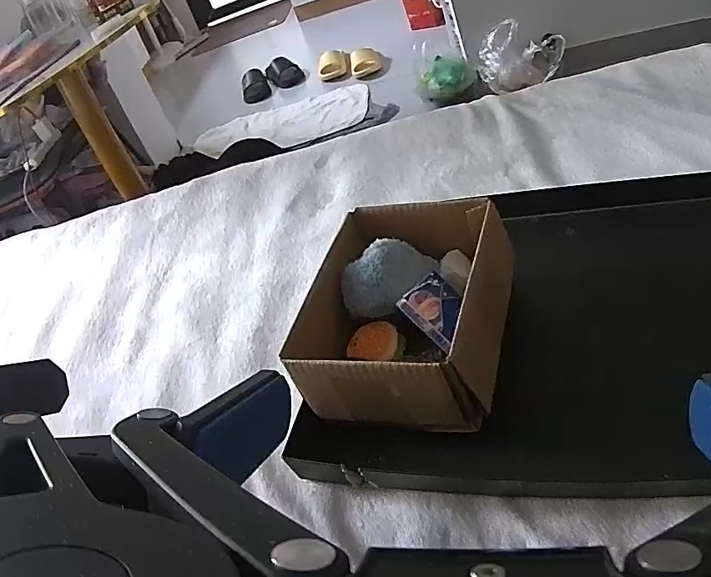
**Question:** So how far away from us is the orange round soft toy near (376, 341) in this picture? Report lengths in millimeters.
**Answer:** 553mm.

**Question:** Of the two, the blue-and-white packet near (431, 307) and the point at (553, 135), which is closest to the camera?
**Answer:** The blue-and-white packet near (431, 307) sits closer.

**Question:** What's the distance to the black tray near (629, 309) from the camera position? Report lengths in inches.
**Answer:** 20.4in from the camera.

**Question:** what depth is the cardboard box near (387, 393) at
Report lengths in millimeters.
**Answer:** Its depth is about 474mm.

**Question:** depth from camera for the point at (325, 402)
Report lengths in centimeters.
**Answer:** Approximately 51.5cm.

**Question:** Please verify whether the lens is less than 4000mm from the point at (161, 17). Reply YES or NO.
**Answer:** YES.

